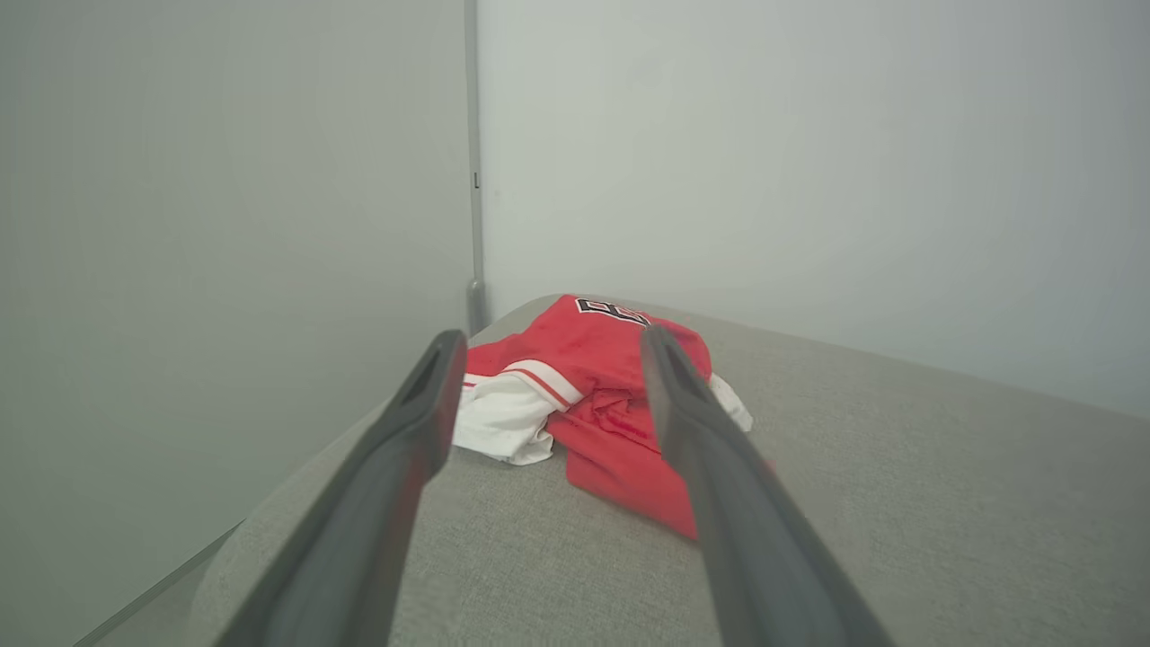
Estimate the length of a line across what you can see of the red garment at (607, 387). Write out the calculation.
Physical size ≈ 14.2 cm
Endpoints: (567, 477), (642, 312)
Size in the image = sqrt((642 - 567)^2 + (477 - 312)^2) = 181 px
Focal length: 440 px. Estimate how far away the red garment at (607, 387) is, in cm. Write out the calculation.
Distance = focal length * physical size / size in the image = 440 * 14.2 / 181 = 34.5 cm
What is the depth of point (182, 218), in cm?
42.4
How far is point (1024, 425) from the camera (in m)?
0.356
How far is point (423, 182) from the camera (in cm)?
72.3
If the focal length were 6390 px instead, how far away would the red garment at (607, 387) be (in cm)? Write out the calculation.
Distance = focal length * physical size / size in the image = 6390 * 14.2 / 181 = 501.3 cm
